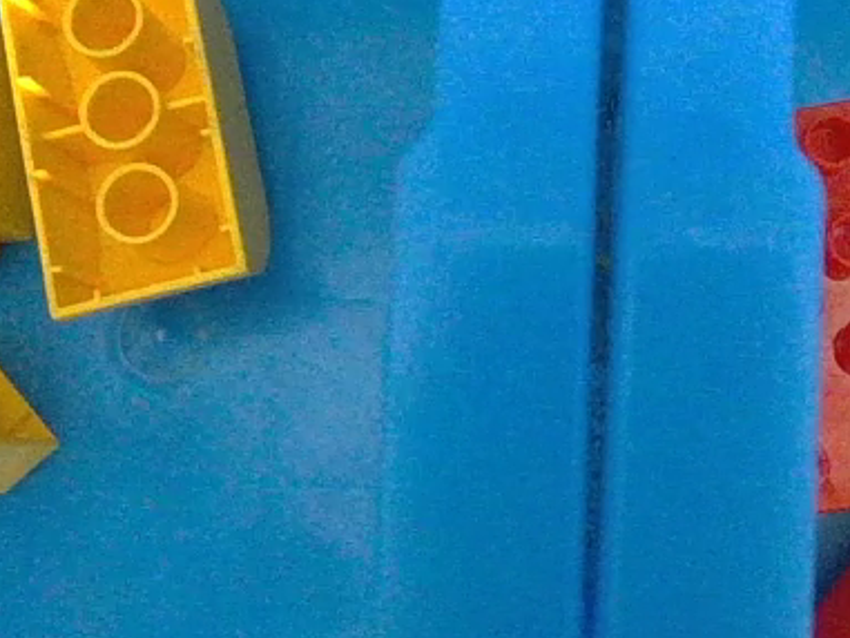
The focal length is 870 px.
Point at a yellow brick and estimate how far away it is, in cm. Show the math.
Position in the image: (132, 119)
Edge pixels: (21, 131), (242, 87)
Apparent span = √((242 − 21)² + (131 − 87)²) = 225 px
True span ≈ 3.5 cm
Depth = focal length × true span ÷ apparent span = 870 × 3.5 ÷ 225 = 13.5 cm
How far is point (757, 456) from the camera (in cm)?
4.5
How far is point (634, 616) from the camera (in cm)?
4.4
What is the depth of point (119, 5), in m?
0.142
